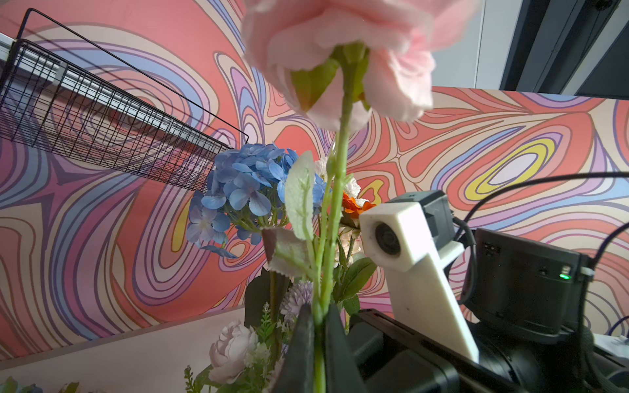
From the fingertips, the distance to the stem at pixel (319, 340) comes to 0.7 inches.
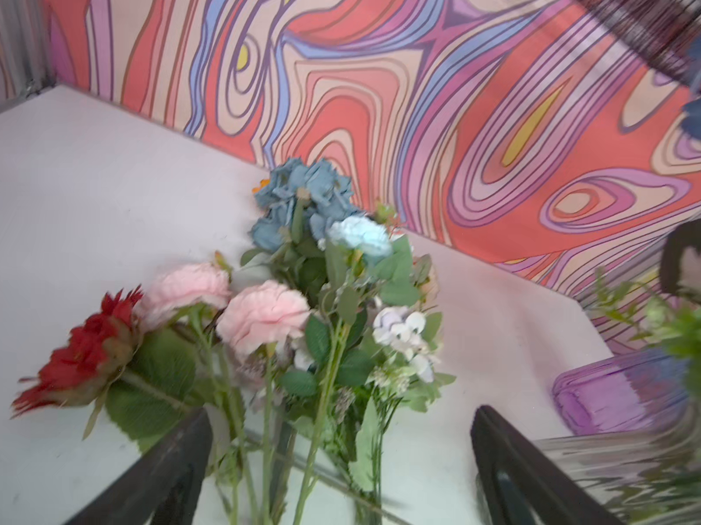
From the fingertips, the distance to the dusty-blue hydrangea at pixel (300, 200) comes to 11.4 inches.
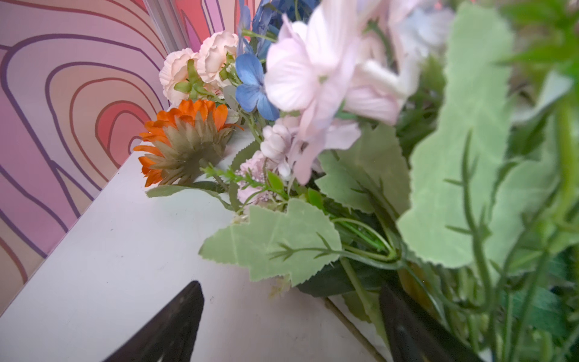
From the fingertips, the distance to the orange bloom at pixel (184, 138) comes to 6.1 inches.
